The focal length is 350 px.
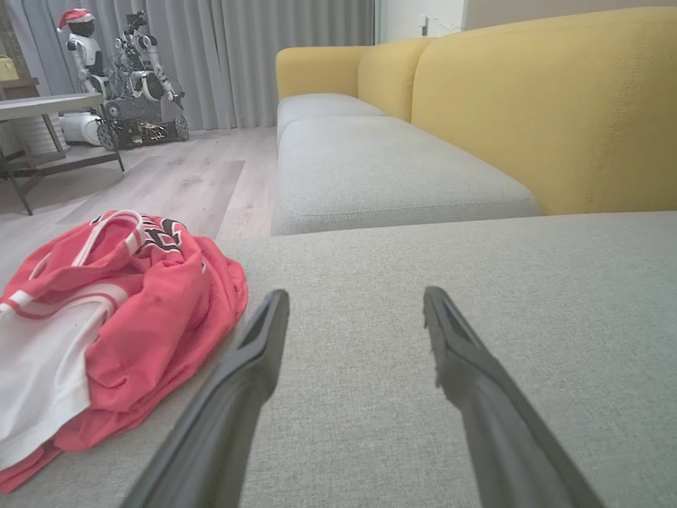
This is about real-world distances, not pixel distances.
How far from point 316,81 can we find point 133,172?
4.816 feet

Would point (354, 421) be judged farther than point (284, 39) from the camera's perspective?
No

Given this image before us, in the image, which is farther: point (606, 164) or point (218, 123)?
point (218, 123)

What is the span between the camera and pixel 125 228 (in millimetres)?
272

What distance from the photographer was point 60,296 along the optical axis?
235 mm

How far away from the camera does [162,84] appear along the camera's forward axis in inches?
117.14

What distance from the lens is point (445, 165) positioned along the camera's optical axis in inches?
31.66

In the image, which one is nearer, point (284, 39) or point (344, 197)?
point (344, 197)

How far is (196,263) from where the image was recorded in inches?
10.56

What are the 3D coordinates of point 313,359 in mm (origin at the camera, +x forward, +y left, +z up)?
(268, 19, -83)

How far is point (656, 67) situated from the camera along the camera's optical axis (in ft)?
1.797

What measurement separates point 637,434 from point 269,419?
23.9 centimetres

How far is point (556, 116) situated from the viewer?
2.330 ft

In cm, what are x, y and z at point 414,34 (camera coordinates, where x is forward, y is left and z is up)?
(230.8, -50.6, 146.4)

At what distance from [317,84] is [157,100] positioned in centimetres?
139.6

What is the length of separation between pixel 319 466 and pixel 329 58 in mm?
2905

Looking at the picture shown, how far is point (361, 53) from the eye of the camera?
102.36 inches

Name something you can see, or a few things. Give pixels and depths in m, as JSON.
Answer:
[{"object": "table", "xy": [2, 113], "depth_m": 1.467}]
